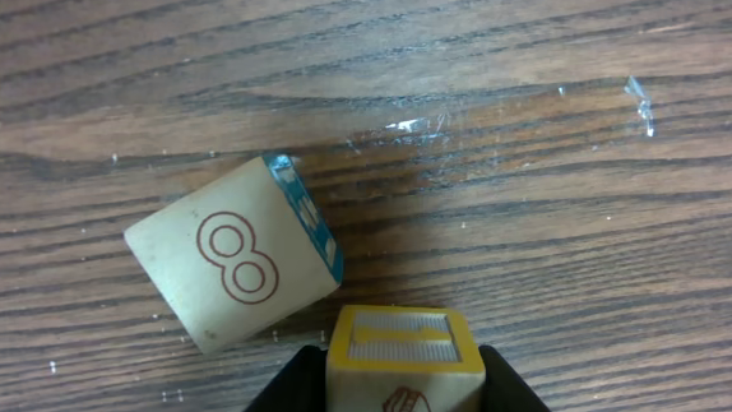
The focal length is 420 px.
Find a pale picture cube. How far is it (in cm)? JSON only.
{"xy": [237, 253], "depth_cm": 7.8}
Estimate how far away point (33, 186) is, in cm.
10.3
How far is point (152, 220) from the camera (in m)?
0.076
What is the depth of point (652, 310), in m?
0.120
